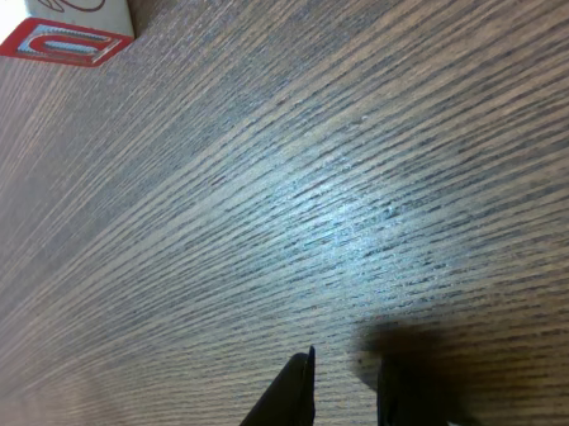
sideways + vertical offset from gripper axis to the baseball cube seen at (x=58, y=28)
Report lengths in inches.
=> Left by 3.2 in, up by 2.9 in.
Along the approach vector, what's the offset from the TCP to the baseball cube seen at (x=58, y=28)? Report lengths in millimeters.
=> 54 mm.
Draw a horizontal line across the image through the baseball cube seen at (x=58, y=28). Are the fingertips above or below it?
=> Below.
